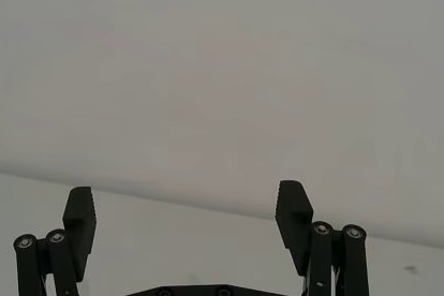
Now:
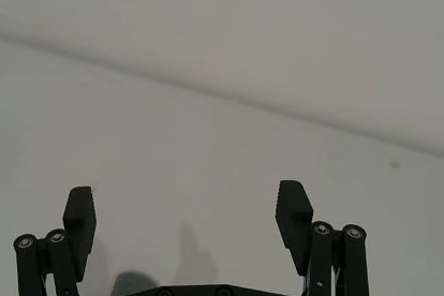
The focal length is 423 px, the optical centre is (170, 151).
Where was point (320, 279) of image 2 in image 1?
on the gripper
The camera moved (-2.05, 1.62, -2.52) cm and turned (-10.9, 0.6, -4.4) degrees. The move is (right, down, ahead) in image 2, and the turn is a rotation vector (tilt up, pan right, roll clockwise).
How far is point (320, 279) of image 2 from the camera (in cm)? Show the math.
In image 1: it moves with the camera, so can't triangulate
Depth by eye ≈ 13.2 cm
